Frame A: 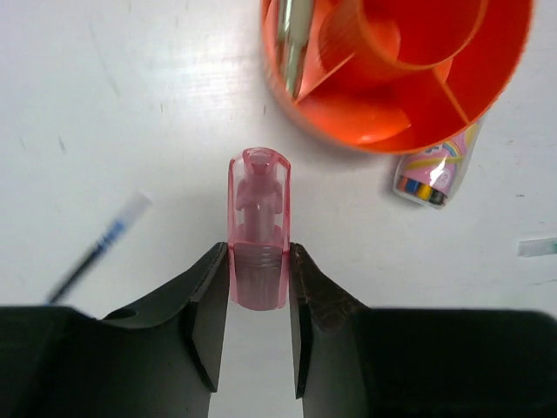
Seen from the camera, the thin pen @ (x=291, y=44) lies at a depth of 22.4 cm.
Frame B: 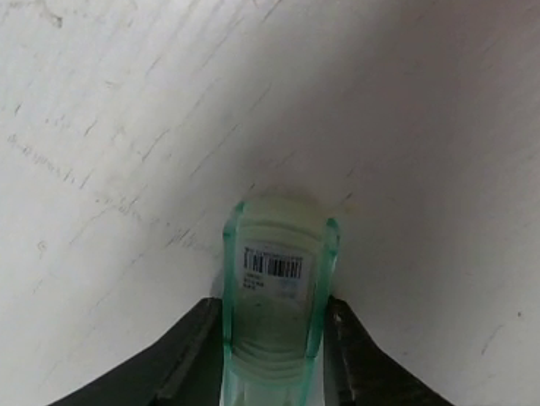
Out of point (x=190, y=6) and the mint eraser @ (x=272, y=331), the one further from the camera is the mint eraser @ (x=272, y=331).
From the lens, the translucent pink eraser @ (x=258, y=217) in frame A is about 13.8 cm away.
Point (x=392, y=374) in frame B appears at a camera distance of 9.1 cm.
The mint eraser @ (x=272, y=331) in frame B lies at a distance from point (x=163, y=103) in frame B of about 5.9 cm.
